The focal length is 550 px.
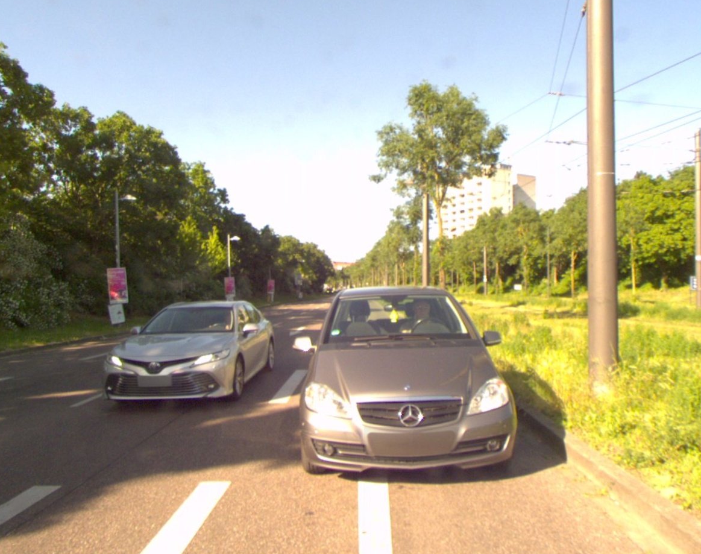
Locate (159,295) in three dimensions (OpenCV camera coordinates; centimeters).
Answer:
(-1209, 118, 3426)

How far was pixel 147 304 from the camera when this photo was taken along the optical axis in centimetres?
3248

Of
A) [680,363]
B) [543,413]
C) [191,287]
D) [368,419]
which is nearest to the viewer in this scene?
[368,419]

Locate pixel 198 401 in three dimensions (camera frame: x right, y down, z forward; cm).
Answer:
(-201, 163, 710)

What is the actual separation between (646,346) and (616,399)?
524cm

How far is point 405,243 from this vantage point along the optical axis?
123 feet

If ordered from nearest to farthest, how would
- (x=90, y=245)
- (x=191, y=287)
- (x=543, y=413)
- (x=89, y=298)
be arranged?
(x=543, y=413), (x=89, y=298), (x=90, y=245), (x=191, y=287)

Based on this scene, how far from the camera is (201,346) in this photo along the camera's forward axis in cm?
793

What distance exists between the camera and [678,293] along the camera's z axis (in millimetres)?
47875

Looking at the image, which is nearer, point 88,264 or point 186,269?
point 88,264

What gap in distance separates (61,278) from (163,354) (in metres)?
23.5

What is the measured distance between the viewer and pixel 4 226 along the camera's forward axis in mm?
22985

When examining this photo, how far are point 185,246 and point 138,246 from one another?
14.3ft

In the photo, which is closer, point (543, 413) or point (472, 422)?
point (472, 422)

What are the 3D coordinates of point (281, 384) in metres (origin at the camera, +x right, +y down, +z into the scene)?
(-1.28, 1.97, 9.93)

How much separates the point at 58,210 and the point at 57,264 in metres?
3.23

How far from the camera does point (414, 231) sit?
3054cm

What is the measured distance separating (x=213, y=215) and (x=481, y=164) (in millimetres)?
47844

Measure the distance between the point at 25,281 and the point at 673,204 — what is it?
48491 mm

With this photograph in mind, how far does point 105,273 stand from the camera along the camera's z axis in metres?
29.1

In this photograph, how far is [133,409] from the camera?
6998 mm

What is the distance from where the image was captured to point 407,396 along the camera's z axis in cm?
429

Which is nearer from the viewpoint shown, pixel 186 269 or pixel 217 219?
pixel 186 269
